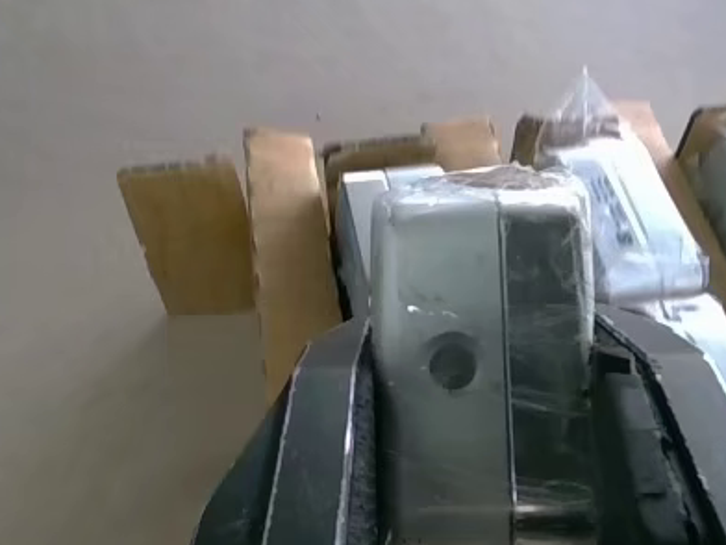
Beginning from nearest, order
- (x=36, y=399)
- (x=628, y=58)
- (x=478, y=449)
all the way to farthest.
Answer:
(x=478, y=449) → (x=36, y=399) → (x=628, y=58)

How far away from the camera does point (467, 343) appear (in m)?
0.080

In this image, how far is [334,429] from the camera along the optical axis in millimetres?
69

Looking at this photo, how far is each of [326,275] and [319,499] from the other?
8.7 centimetres

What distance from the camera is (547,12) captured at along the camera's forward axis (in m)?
0.254

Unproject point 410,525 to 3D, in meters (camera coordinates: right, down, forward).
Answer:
(0.005, 0.027, 0.077)

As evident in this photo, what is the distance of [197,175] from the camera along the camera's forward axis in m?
0.147

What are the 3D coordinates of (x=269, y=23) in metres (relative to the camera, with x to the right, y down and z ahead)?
(-0.030, -0.082, 0.244)

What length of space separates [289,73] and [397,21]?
4.4 centimetres

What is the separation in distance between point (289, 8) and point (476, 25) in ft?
0.208

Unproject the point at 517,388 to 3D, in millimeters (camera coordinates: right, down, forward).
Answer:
(17, 13, 79)

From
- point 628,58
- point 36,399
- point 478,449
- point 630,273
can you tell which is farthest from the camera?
point 628,58

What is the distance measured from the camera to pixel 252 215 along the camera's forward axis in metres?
0.153

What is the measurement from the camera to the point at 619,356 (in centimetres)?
7.7

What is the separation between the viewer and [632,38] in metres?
0.249

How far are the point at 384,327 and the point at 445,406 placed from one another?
1.1cm

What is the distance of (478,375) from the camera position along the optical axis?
0.079 meters

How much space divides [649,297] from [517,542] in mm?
73

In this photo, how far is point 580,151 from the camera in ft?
0.499

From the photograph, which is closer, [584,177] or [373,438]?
[373,438]

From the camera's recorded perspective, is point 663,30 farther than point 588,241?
Yes

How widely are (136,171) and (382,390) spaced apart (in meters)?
0.087

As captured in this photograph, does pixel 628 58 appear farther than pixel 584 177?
Yes
